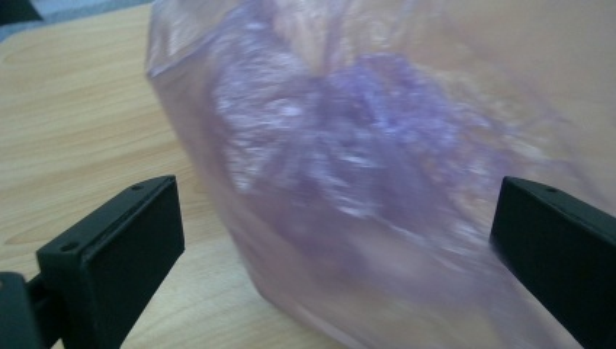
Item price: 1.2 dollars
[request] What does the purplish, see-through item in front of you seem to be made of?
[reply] Thin, crinkled plastic
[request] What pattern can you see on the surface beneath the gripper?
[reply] It has a light wood-grain pattern.
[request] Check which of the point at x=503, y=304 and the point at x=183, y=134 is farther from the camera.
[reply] point at x=183, y=134
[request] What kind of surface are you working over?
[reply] A light wooden tabletop
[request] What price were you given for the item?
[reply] 1.2 dollars
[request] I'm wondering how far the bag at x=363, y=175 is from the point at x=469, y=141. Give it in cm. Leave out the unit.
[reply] 7.9
